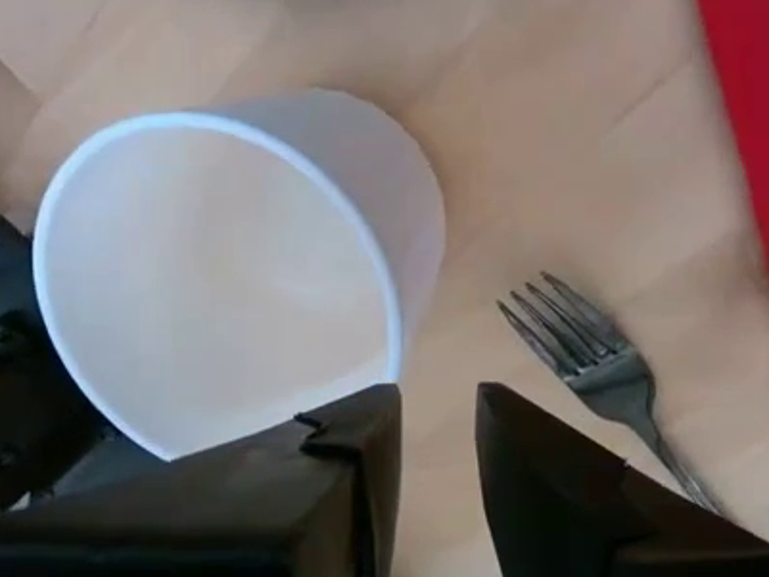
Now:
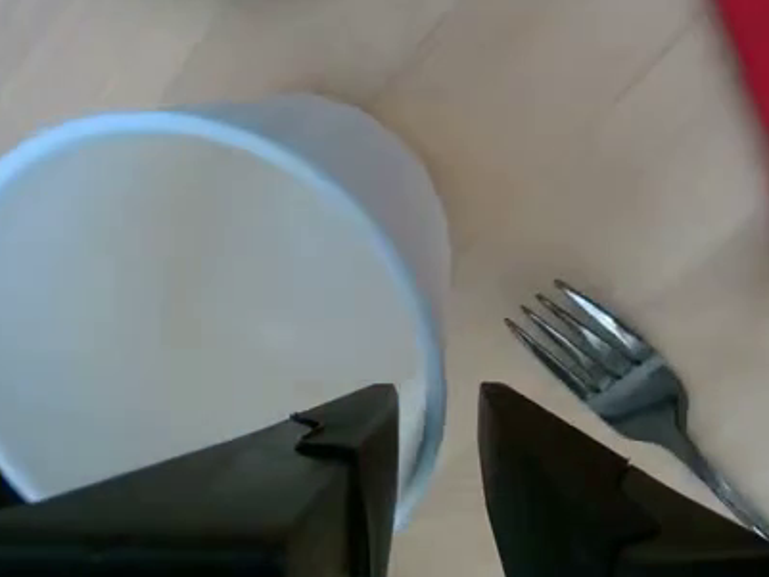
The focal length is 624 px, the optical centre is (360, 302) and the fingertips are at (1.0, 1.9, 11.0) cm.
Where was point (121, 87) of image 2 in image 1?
[190, 76]
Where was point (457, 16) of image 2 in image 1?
[486, 34]
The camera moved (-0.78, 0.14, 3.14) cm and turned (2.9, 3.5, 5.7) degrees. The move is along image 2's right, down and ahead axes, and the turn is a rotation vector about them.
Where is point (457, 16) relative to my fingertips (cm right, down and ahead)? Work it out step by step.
Match in image 1: (486, 34)
Lens distortion: small
With the camera's turn undone = (486, 34) rotated by (-2.9, -3.5, -5.7) degrees = (420, 64)
Parallax in y = 64 - 16 = 48 px
Pixels from centre = 64 - 302 = -238 px
Depth = (focal length · move down - pixels from centre · move ahead) / parallax = (624 · 0.14 - (-238) · 3.14) / 48 = (87.36 - (-747.32)) / 48 = 834.68 / 48 = 17.4 cm
Right of the camera = (x - centre x) · depth / focal length = (457 - 360) · 17.4 / 624 = 2.7 cm
Down from the camera = (y - centre y) · depth / focal length = (16 - 302) · 17.4 / 624 = -8.0 cm
From the fingertips = (right, down, depth) - fingertips = (2.7, -8.0, 17.4) - (1.0, 1.9, 11.0) = (1.7, -9.9, 6.4) cm
Between the fingers? no
